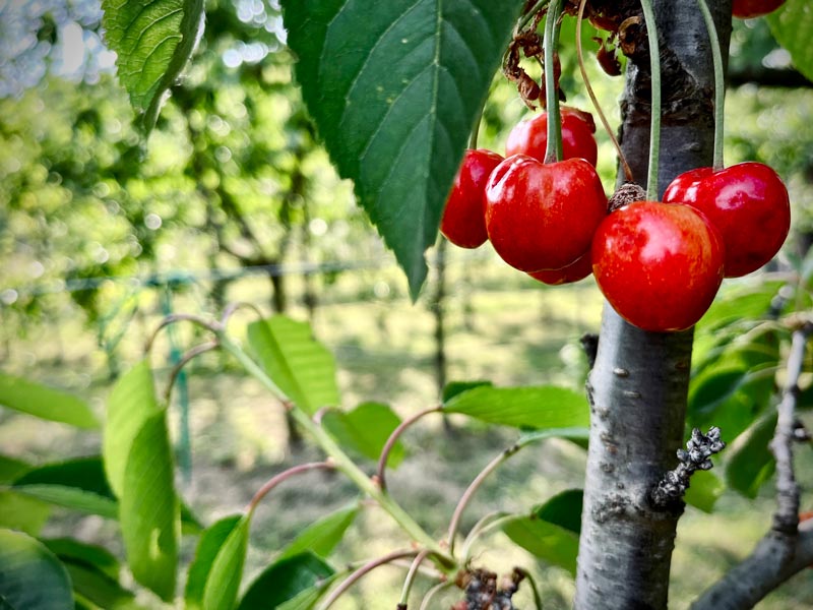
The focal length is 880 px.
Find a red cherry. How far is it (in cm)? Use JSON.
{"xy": [658, 264], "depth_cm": 16.4}
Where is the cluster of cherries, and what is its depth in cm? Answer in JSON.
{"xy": [623, 238], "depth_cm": 16.5}
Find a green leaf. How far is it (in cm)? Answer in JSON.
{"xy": [151, 508], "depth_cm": 23.1}
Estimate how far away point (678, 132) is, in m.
0.18
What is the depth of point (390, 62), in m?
0.13
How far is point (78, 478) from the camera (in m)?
0.27
